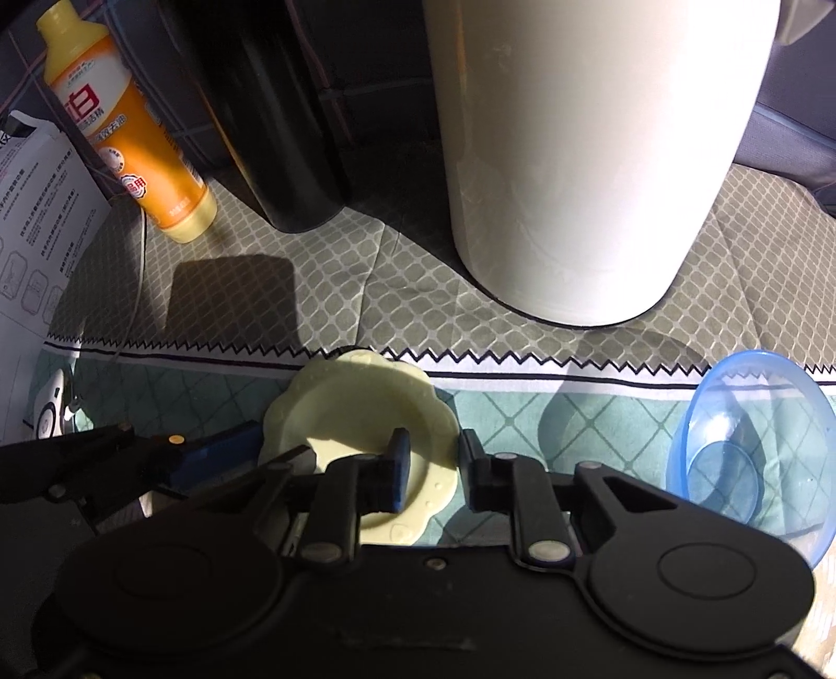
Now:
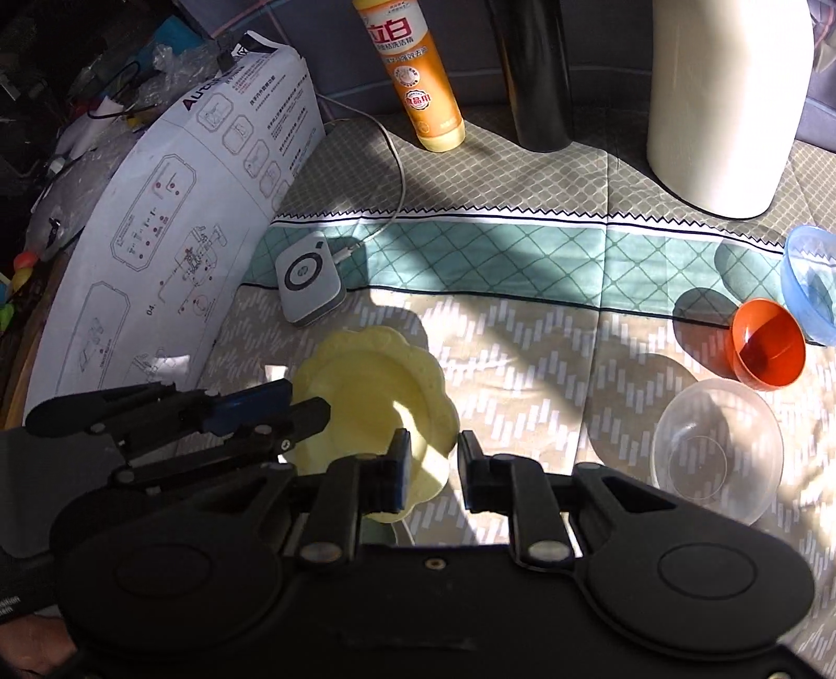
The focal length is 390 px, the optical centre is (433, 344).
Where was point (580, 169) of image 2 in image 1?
[329, 264]
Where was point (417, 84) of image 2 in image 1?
[124, 168]
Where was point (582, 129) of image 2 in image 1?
[362, 185]
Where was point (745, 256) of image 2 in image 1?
[605, 413]
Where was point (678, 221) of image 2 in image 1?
[477, 355]
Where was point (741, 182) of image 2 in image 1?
[610, 271]
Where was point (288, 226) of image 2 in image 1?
[52, 351]
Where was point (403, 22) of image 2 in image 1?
[86, 91]
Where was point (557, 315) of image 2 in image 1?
hidden
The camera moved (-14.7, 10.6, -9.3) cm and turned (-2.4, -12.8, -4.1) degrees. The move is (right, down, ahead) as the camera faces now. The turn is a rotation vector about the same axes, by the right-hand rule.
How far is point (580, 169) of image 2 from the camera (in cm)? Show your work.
Match in image 1: (329, 264)
Lens distortion: too large to triangulate
Depth by eye ~ 32.4 cm
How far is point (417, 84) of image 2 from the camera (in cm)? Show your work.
Match in image 1: (124, 168)
Lens distortion: too large to triangulate
Depth by eye ~ 31.8 cm
